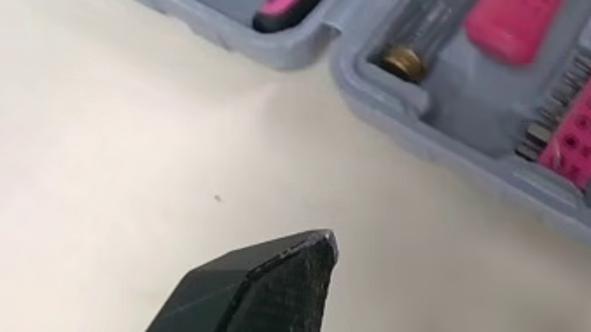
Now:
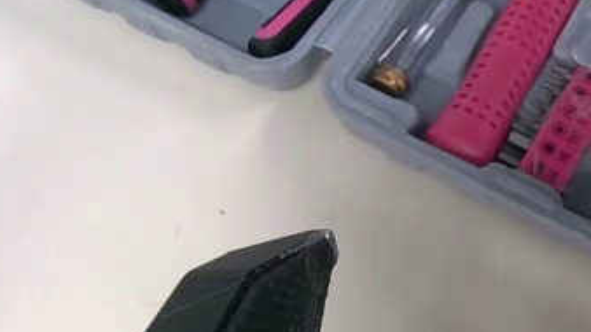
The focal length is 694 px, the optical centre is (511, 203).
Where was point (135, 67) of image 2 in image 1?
[130, 39]
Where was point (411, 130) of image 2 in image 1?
[423, 116]
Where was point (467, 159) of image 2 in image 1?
[483, 150]
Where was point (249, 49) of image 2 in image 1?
[253, 24]
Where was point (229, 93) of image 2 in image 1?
[230, 71]
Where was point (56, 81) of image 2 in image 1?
[44, 50]
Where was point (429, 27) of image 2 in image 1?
[446, 8]
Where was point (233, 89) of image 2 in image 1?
[233, 67]
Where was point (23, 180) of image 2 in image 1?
[2, 155]
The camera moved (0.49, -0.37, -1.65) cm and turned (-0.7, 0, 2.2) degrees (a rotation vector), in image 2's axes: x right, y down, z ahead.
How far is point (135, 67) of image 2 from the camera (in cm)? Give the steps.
Match in image 1: (130, 39)
Lens distortion: too large to triangulate
Depth ~ 23.1 cm
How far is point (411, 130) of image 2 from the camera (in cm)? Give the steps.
Match in image 1: (423, 116)
Lens distortion: small
Corrected for the turn = (423, 116) rotated by (0.7, 0, -2.2) degrees = (419, 111)
Disparity in y = 111 - 130 = -19 px
Pixels from centre = 111 - 203 = -92 px
Depth = (focal length * move down - pixels from centre * move ahead) / disparity = (694 * (-0.37) - (-92) * (-1.65)) / (-19) = (-256.78 - 151.8) / (-19) = -408.58 / (-19) = 21.5 cm
